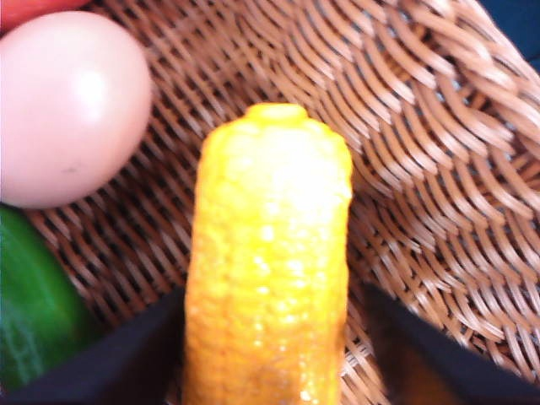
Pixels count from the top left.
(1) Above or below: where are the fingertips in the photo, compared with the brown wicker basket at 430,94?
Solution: below
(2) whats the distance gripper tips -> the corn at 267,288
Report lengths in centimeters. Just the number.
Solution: 3.7
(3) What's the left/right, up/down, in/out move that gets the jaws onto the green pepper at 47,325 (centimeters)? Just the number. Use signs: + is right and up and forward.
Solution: [-6.9, -0.3, -1.1]
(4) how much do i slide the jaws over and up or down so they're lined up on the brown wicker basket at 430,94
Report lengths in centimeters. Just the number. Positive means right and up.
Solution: [+4.1, +6.2]
